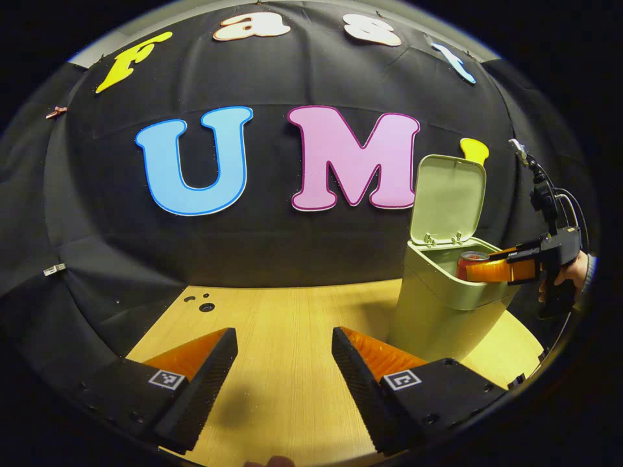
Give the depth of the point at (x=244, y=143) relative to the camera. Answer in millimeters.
~430 mm

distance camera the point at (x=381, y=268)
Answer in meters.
~0.642 m

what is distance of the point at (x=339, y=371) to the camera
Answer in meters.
~0.341 m

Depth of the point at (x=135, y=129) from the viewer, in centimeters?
~34.1 cm

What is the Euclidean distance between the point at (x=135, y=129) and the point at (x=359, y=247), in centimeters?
~75.9 cm

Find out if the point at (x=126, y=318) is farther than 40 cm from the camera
yes

